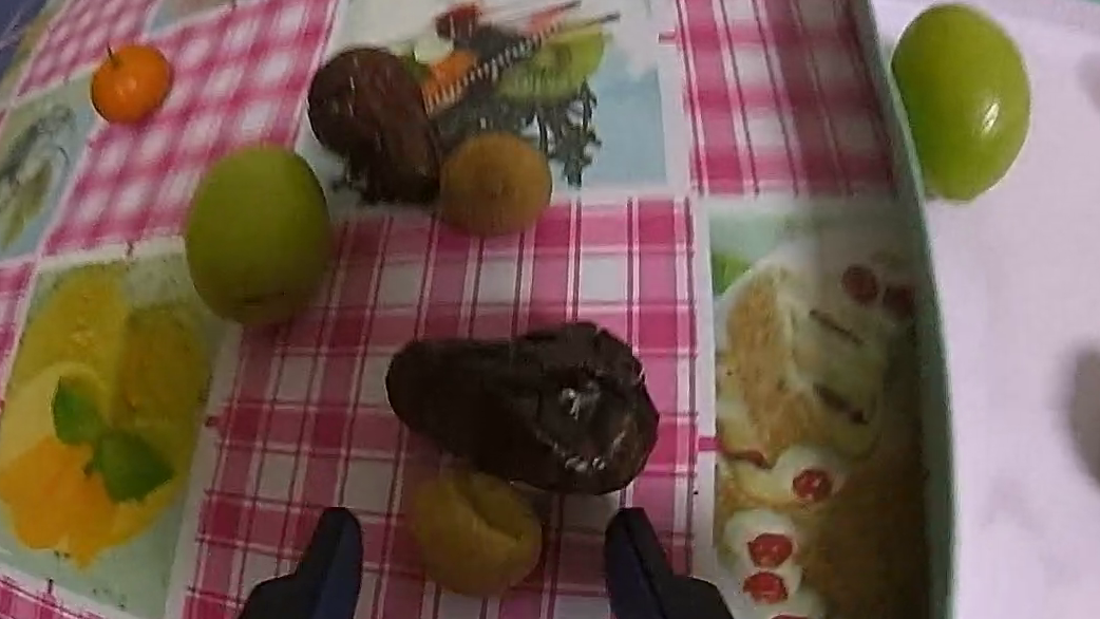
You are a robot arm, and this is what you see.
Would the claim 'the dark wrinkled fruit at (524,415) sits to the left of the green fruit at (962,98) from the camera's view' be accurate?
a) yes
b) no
a) yes
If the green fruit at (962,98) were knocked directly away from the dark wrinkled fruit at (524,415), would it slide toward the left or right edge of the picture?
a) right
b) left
a) right
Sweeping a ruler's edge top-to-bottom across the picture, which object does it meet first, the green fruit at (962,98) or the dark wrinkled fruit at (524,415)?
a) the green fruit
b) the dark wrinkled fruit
a) the green fruit
